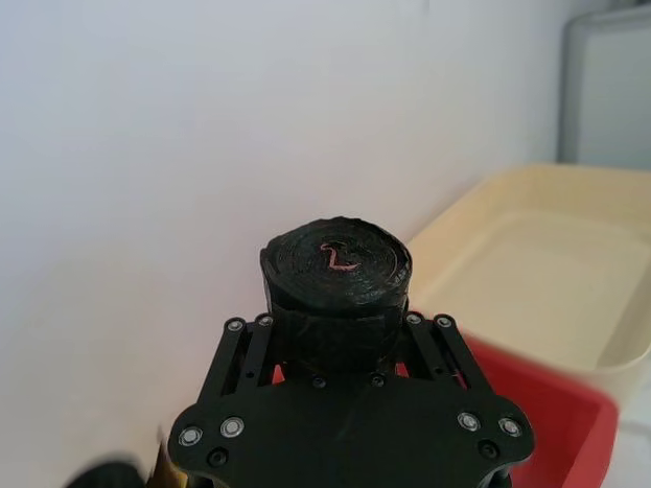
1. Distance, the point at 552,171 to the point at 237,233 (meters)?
0.478 meters
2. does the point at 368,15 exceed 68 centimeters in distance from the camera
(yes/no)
No
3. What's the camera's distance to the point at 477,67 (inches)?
Roughly 20.7 inches from the viewpoint.
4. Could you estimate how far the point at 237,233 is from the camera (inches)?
Roughly 14.5 inches from the viewpoint.
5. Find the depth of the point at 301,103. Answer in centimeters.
Maybe 37.6 centimeters.
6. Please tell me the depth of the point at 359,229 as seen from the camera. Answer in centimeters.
The camera is 15.9 centimeters from the point at 359,229.
